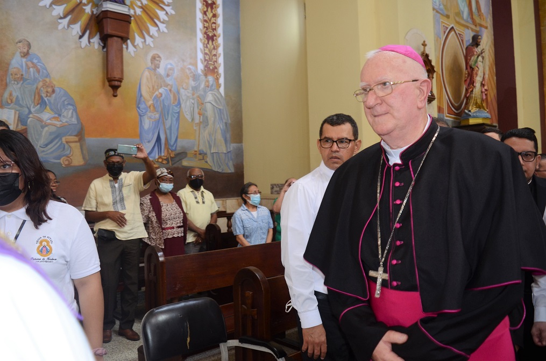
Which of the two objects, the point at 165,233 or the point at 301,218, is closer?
the point at 301,218

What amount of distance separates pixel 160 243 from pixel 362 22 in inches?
164

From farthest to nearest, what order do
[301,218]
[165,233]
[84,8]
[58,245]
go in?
1. [84,8]
2. [165,233]
3. [301,218]
4. [58,245]

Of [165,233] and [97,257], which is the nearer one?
[97,257]

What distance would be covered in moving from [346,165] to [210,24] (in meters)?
7.89

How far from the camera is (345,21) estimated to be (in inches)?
255

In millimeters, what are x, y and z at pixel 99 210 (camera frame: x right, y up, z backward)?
(-2041, -352, -5227)

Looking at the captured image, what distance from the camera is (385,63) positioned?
1.78 metres

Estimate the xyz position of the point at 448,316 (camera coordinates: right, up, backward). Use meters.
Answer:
(0.62, -0.48, -1.56)

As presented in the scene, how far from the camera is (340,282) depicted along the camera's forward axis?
6.25 feet

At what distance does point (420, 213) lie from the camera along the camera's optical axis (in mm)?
1710

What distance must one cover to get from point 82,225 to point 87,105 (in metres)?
6.22

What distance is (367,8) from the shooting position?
21.5 ft

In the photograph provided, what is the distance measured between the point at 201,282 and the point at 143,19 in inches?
239

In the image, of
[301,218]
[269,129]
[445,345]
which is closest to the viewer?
[445,345]

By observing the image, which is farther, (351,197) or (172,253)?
(172,253)

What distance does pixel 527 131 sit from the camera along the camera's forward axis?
343 cm

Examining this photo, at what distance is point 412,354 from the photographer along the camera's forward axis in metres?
1.59

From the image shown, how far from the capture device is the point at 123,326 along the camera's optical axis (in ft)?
16.3

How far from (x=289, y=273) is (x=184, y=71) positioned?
7.13 m

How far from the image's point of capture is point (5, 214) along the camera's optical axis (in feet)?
6.38

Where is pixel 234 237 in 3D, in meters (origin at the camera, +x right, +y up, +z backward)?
(-0.58, -0.85, -6.59)

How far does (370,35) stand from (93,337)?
230 inches
